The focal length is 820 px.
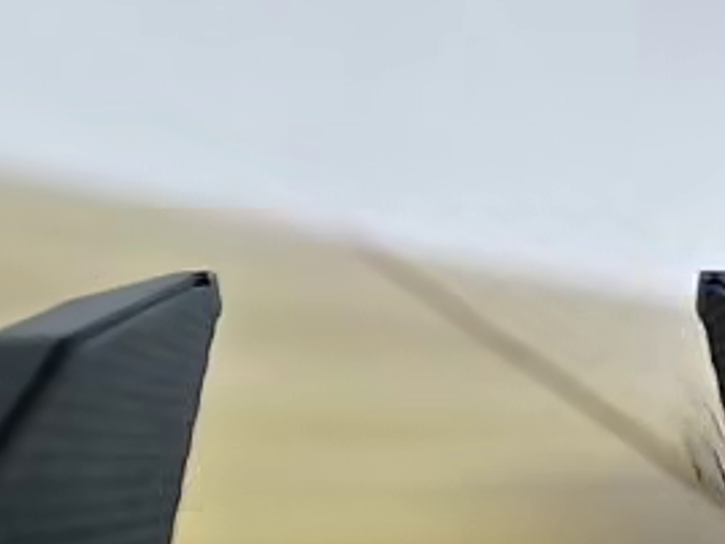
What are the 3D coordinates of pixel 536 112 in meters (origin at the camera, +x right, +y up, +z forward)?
(0.179, 0.164, 0.818)

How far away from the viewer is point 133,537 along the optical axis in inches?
3.46

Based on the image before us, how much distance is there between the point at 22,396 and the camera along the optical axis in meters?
0.072

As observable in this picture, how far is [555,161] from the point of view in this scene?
842 millimetres

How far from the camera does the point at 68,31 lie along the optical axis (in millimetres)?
682

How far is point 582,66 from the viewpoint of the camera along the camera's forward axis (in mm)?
816

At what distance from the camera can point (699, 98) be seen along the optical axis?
0.870m

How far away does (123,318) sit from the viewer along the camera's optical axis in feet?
0.276

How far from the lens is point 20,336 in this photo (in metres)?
0.078

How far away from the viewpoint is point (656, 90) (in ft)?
2.791
